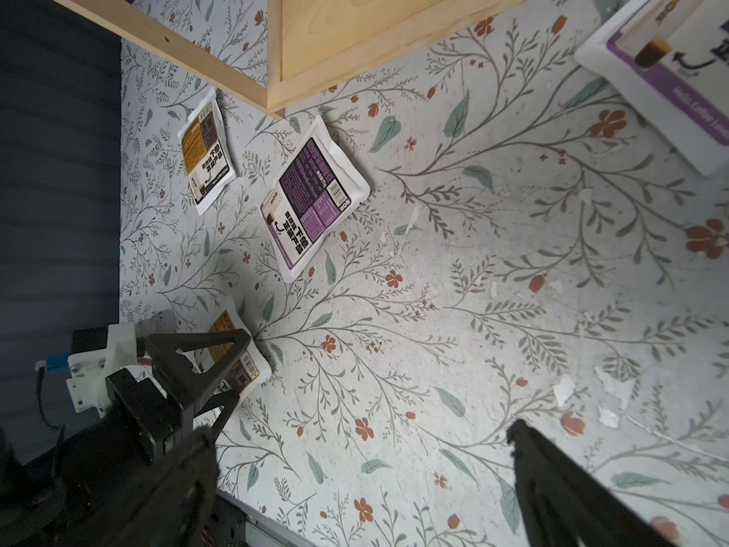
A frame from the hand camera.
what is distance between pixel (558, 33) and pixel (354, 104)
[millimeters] approx 160 mm
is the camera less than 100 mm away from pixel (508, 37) No.
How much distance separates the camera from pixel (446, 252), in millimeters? Roughly 230 mm from the viewpoint.
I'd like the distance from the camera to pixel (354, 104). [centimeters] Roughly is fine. I'd estimate 28 cm.
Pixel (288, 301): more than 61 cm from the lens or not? No.
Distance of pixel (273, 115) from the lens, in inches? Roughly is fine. Maybe 13 in.
